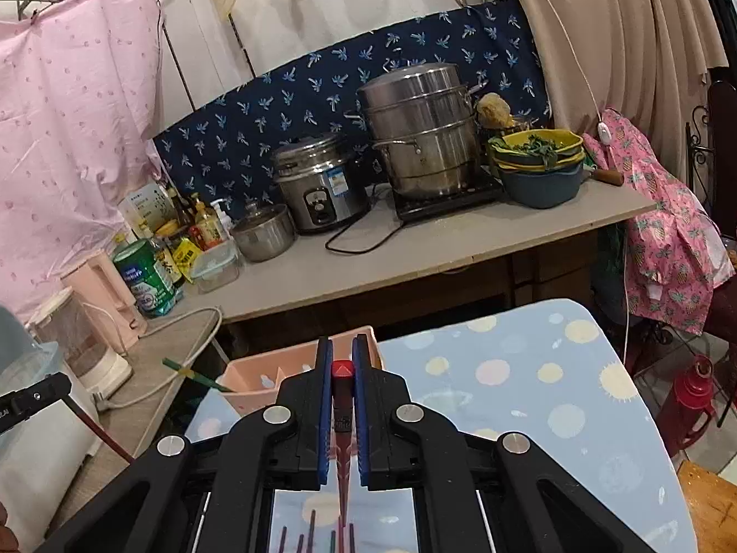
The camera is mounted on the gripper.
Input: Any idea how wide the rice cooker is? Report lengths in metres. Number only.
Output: 0.223
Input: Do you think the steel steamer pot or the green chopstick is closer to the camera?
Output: green chopstick
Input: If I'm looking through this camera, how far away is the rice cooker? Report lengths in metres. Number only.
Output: 0.909
